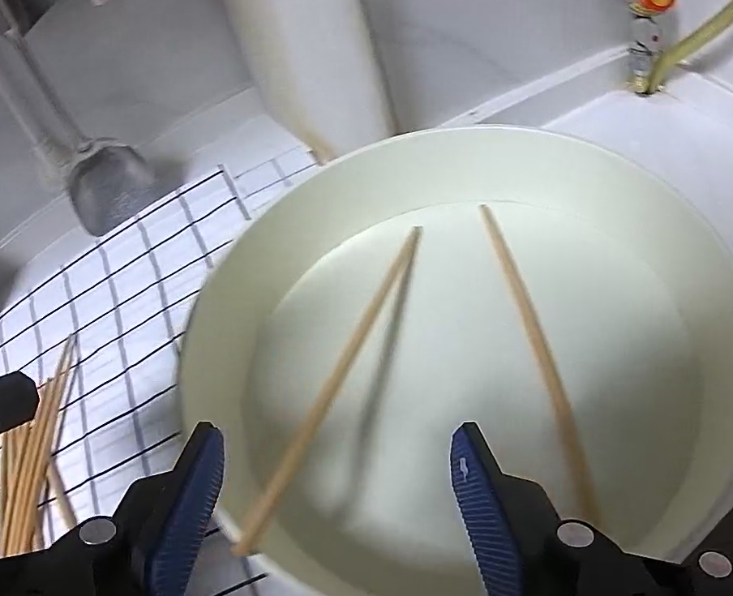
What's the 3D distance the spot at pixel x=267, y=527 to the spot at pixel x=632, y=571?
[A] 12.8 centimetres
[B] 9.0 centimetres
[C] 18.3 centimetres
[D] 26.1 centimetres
[C]

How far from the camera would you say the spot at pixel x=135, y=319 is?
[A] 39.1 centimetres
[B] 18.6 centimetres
[A]

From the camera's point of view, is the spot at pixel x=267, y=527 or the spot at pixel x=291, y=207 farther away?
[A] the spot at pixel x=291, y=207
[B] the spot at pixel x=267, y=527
[A]

